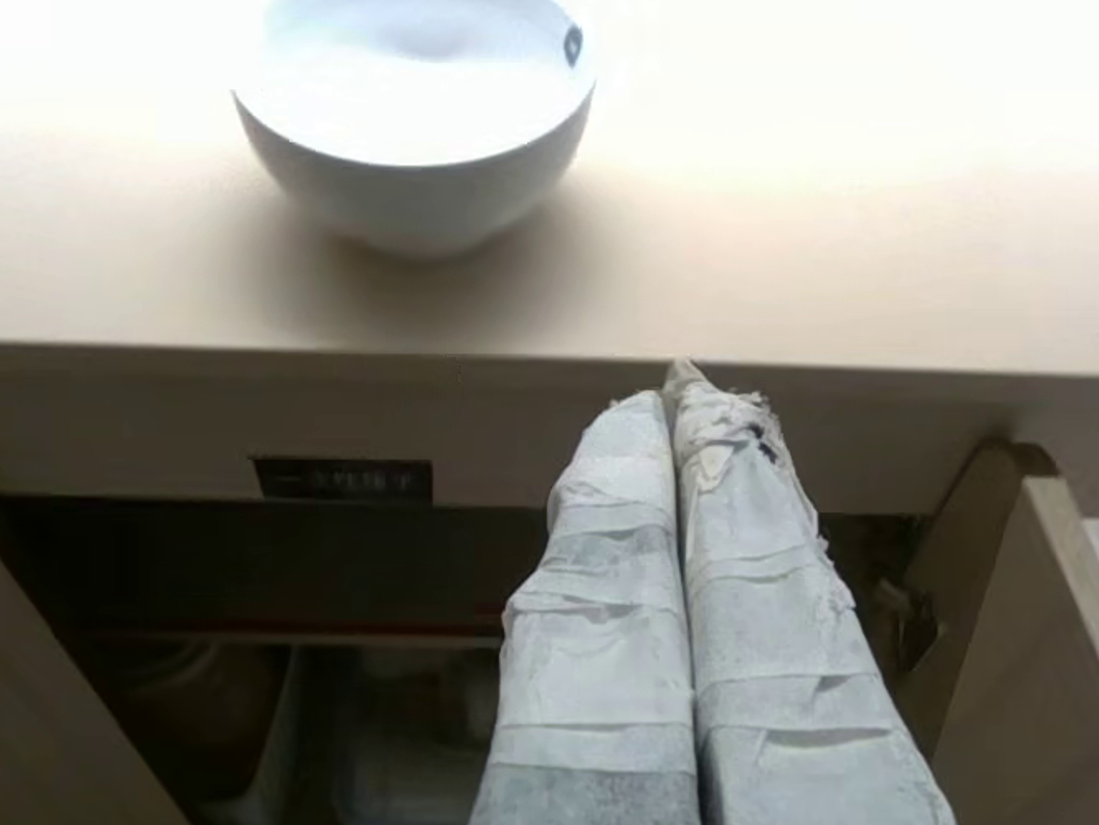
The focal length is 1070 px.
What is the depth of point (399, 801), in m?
1.006
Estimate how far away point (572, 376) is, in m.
0.359
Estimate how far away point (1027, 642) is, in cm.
39.9
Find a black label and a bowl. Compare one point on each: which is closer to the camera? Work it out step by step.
Black label: pixel (296, 478), depth ≈ 42.7 cm
Bowl: pixel (415, 95), depth ≈ 38.3 cm
Compare the depths: 38.3 < 42.7
Answer: bowl
